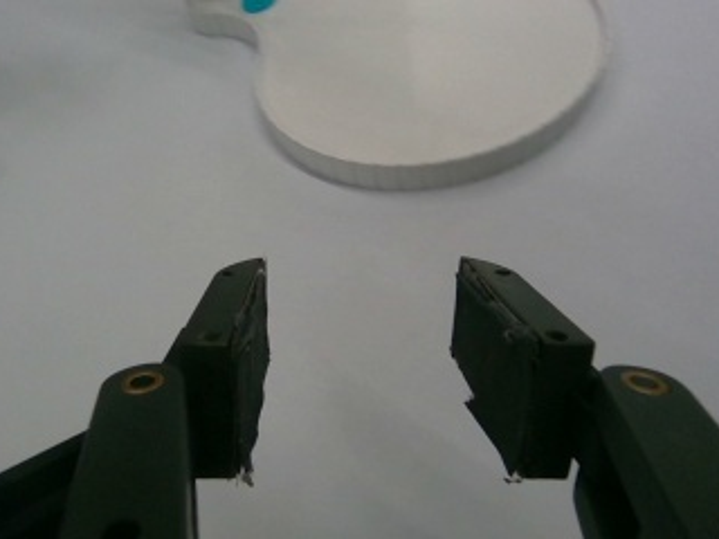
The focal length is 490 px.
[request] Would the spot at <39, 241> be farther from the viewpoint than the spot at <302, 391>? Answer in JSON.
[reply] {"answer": true}
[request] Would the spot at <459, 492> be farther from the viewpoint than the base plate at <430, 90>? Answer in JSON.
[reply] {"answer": false}
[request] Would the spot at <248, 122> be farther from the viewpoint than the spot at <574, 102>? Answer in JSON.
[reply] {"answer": true}
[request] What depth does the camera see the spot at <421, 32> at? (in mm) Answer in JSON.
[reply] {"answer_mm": 249}
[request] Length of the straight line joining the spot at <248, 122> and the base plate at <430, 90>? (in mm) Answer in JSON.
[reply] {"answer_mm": 96}
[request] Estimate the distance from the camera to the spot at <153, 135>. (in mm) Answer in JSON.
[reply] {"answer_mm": 264}
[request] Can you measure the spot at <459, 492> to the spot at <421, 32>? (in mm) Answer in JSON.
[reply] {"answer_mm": 212}
